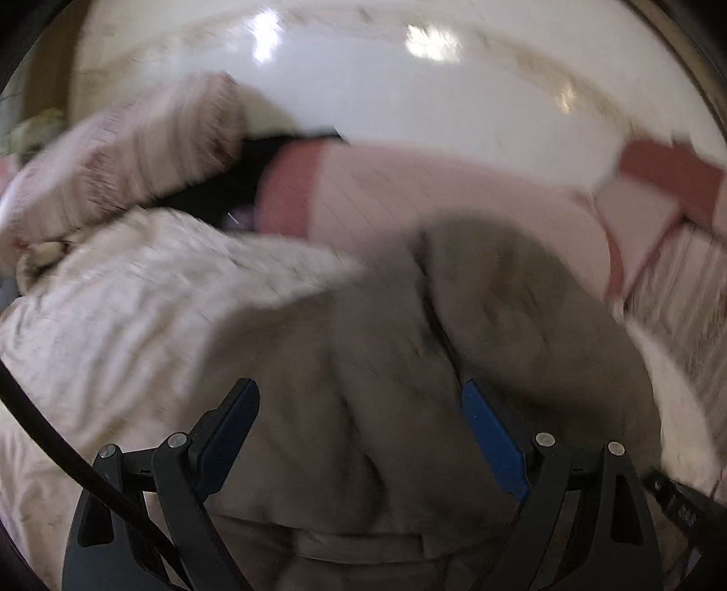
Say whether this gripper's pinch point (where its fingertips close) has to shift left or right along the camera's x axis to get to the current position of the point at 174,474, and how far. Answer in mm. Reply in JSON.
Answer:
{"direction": "left", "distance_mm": 48}

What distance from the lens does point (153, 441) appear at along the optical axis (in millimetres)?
166

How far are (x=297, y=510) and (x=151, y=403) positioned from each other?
178 mm

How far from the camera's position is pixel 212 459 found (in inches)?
2.55

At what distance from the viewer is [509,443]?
6.9 cm

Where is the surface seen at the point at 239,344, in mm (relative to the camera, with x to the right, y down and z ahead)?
(-93, 31, 196)

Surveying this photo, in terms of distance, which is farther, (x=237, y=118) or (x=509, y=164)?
(x=509, y=164)

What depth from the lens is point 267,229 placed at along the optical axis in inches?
17.31

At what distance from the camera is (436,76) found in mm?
497

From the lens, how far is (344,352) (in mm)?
188

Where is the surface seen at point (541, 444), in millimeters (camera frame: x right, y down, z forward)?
(55, 43, 64)

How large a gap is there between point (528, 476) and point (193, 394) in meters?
0.20

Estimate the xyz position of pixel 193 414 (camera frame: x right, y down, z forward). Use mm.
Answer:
(-111, 74, 150)

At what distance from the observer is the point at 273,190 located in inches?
17.02

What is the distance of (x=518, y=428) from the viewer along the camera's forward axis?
0.07 meters

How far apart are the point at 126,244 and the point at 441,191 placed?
1.834ft

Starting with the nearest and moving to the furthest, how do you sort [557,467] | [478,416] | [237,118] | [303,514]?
[557,467]
[478,416]
[303,514]
[237,118]

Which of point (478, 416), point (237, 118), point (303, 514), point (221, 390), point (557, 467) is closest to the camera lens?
point (557, 467)

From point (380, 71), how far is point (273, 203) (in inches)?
17.36

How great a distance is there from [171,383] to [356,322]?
194mm

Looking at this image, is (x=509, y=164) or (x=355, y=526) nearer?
(x=355, y=526)

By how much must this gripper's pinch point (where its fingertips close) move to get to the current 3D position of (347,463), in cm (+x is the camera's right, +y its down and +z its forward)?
(-0.8, 5.5, 0.7)

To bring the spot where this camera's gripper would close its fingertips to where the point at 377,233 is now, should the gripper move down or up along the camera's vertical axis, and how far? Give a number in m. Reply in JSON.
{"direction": "up", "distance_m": 0.139}

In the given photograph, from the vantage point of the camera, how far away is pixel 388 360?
0.577ft

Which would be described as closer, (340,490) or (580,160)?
(340,490)

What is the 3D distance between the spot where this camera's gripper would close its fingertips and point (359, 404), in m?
0.04

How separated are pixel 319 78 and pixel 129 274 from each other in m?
0.59
